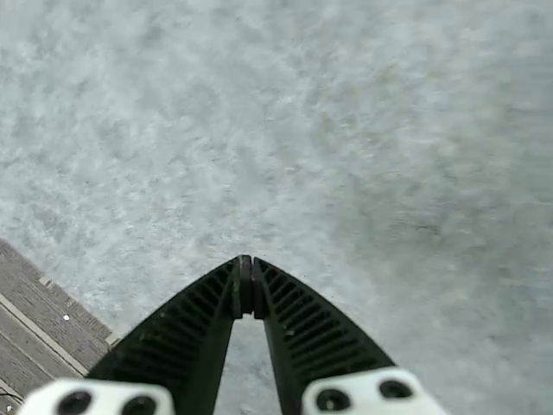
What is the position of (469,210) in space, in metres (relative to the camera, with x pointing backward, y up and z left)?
(-0.187, -0.003, -0.096)

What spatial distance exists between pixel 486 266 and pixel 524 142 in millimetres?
61

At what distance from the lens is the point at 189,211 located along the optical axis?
0.201 metres

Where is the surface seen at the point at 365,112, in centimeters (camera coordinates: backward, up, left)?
(-18.0, 4.1, -4.5)

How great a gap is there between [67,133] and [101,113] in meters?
0.021

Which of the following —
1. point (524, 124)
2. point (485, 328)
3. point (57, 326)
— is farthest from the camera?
point (57, 326)

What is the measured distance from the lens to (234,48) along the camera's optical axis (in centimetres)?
17.8

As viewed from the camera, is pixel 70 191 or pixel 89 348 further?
pixel 89 348

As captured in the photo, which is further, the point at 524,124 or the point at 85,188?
the point at 85,188

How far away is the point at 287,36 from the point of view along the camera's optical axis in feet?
0.572

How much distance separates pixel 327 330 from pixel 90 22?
17.0cm

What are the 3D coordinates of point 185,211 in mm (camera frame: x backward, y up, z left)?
(-201, -4, 42)

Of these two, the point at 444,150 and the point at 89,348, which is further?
the point at 89,348

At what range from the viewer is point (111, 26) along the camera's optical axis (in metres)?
0.180

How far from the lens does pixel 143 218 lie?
0.671ft

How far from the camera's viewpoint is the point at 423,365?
212 millimetres

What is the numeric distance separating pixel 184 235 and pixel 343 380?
0.468 feet

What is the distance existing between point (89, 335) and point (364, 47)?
3.425 feet

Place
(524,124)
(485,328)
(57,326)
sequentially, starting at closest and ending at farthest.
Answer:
(524,124) → (485,328) → (57,326)

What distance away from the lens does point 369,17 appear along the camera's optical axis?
0.554ft

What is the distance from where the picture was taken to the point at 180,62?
182 mm

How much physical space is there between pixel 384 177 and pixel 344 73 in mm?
52

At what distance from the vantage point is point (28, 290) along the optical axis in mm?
984
